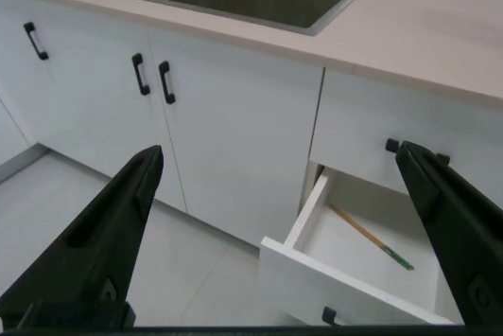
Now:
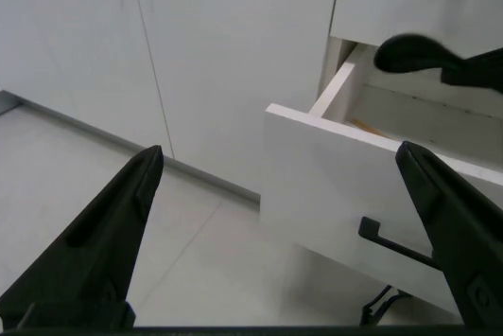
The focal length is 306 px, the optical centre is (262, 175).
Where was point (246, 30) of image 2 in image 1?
[248, 144]
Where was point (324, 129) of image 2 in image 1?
[297, 264]
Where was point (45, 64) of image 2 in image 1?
[79, 132]
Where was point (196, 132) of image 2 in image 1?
[206, 198]
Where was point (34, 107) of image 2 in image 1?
[63, 154]
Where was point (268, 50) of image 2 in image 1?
[264, 159]
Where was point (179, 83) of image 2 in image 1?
[194, 166]
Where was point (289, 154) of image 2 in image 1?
[276, 269]
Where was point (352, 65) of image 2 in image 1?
[325, 179]
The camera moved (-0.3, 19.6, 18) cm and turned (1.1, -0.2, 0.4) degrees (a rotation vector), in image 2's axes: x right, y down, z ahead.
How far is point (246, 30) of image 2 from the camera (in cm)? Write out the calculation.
Same point in image 1: (248, 144)
Lens distortion: small
With the camera's turn undone = (248, 144) rotated by (-1.1, 0.2, -0.4) degrees = (249, 150)
Shift in y = 150 - 30 = 120 px
Pixels from centre = 150 - 175 = -25 px
Depth = (focal length · move down - pixels from centre · move ahead) / shift = (306 · 19.6 - (-25) · 18) / 120 = (5997.6 - (-450)) / 120 = 6447.6 / 120 = 53.7 cm
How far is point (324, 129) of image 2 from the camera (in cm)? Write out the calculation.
Same point in image 1: (297, 264)
Lens distortion: small
With the camera's turn undone = (297, 264) rotated by (-1.1, 0.2, -0.4) degrees = (299, 270)
Shift in y = 270 - 129 = 141 px
Pixels from centre = 270 - 175 = 95 px
Depth = (focal length · move down - pixels from centre · move ahead) / shift = (306 · 19.6 - 95 · 18) / 141 = (5997.6 - 1710) / 141 = 4287.6 / 141 = 30.4 cm
